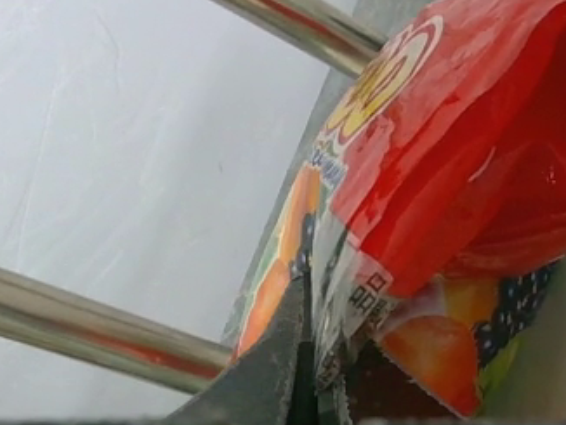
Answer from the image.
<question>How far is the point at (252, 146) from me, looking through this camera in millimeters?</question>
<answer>711</answer>
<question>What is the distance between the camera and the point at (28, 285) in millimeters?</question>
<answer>274</answer>
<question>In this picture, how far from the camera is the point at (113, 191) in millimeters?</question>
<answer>669</answer>
